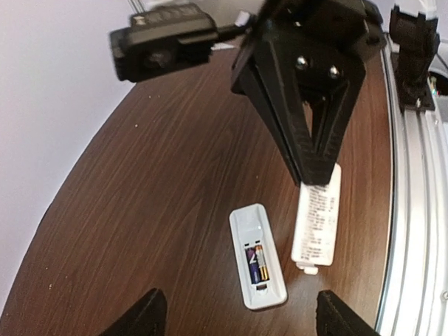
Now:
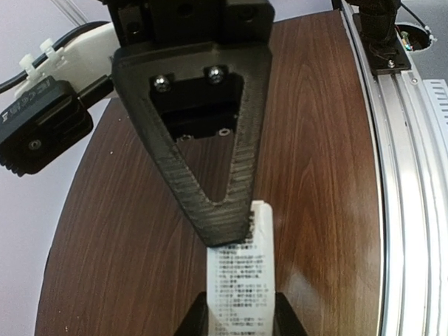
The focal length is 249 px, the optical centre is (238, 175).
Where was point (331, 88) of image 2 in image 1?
[361, 113]
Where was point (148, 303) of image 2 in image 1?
[149, 274]
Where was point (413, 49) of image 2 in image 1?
[439, 94]
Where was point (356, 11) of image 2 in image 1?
[396, 50]
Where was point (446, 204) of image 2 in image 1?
[446, 231]
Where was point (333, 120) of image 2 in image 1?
[359, 140]
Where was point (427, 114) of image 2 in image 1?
[442, 153]
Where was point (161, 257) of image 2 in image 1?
[172, 231]
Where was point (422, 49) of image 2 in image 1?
[447, 96]
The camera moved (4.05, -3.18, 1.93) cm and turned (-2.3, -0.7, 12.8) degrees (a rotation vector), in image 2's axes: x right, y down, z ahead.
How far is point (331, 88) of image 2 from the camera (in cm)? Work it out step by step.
Match in image 1: (361, 113)
Lens distortion: too large to triangulate
Estimated depth ≈ 35.4 cm
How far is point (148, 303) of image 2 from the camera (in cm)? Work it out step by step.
Match in image 1: (149, 274)
Lens distortion: too large to triangulate
Estimated depth ≈ 31.4 cm
